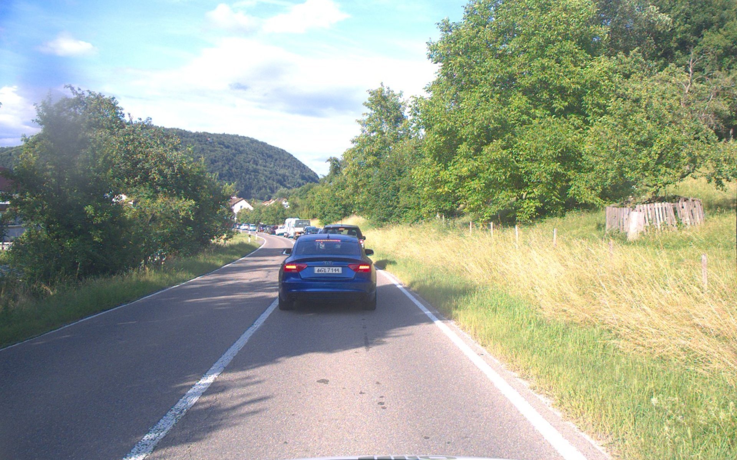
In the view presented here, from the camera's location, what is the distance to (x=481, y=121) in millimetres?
26090

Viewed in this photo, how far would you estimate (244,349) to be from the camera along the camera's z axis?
25.3 ft

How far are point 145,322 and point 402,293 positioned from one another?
6.62 metres

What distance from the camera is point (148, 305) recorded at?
1214 cm

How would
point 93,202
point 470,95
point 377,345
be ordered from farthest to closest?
point 470,95
point 93,202
point 377,345

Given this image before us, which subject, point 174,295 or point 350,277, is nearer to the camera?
point 350,277

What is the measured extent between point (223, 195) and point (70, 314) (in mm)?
25871

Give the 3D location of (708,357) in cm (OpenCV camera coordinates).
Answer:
(328, 124, 610)

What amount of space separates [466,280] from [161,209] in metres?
13.3

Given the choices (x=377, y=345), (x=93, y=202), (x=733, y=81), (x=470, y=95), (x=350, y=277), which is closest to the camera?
(x=377, y=345)

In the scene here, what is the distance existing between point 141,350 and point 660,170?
16528 mm

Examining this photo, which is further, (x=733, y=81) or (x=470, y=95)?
(x=733, y=81)

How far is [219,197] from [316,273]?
26.0 meters

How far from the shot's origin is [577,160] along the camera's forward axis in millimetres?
27759

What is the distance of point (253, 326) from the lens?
9616 millimetres

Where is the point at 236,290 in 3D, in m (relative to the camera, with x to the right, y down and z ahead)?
(-3.35, 1.49, 15.04)

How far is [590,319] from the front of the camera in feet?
29.6

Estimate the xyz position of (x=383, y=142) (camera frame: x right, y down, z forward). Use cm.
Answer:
(86, -782, 6050)

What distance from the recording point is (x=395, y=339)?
8.57m

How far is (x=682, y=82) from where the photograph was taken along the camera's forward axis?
33907 millimetres

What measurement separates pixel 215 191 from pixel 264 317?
26.5 m

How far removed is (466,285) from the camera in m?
13.8
